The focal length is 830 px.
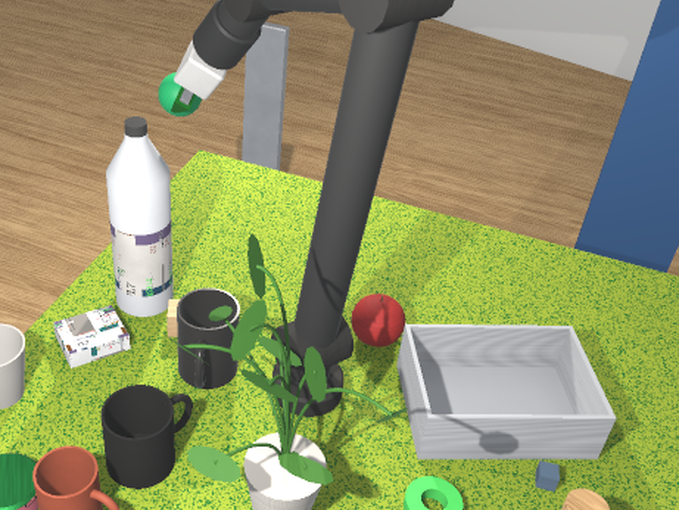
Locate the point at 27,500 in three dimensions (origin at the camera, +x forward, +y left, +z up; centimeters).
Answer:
(92.9, 36.0, -28.4)

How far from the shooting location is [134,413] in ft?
3.390

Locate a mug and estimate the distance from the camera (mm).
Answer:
(198, 316), 1156 mm

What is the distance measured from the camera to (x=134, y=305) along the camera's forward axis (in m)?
1.223

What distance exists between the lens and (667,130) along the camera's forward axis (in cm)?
218.4

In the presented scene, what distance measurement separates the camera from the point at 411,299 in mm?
1335

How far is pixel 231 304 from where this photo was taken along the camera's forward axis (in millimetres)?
1131

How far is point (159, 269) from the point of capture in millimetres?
1195

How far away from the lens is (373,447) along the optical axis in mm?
1092

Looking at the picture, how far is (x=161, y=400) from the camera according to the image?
1.011 m

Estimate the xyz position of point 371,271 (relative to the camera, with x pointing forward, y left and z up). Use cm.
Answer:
(138.1, -5.3, -2.9)
